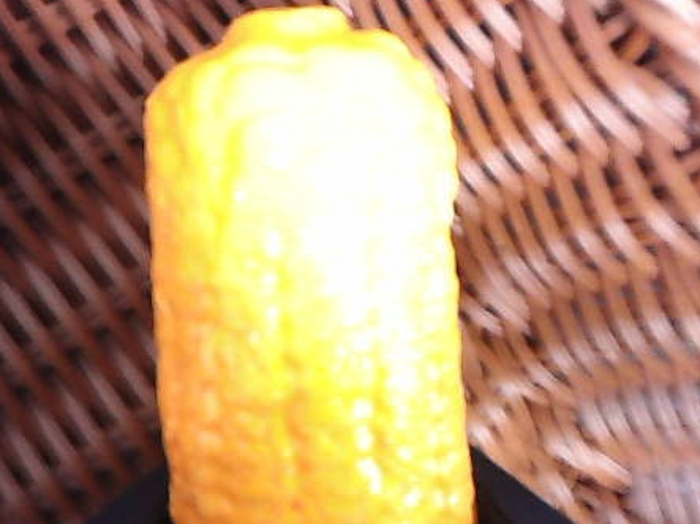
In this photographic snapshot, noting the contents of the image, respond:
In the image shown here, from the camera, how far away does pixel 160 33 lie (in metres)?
0.147

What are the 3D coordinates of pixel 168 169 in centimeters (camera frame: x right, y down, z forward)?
(-2.2, -1.1, 8.9)

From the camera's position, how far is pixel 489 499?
0.100 metres

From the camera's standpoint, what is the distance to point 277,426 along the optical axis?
0.085 metres

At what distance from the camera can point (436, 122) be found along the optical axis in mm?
95

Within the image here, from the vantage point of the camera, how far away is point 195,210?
0.282 feet

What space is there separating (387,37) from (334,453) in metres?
0.055

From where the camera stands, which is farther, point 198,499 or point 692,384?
point 692,384

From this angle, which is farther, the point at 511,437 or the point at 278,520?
the point at 511,437

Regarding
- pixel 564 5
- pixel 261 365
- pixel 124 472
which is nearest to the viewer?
pixel 261 365

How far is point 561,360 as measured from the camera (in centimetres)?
14.4

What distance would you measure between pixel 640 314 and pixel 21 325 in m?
0.117

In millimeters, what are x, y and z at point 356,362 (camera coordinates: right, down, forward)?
(1, 12, 85)

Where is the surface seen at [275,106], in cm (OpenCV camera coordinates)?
(-0.9, -1.9, 8.7)

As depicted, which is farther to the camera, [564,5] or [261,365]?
[564,5]

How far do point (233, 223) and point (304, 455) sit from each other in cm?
2.9

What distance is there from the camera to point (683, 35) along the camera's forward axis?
112 millimetres

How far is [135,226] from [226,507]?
7.5cm

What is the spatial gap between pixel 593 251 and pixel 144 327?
8.8 centimetres

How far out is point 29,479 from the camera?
139 millimetres

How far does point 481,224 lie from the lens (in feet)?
0.468

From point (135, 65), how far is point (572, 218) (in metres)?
0.090

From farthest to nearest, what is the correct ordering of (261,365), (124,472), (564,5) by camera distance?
(124,472) → (564,5) → (261,365)
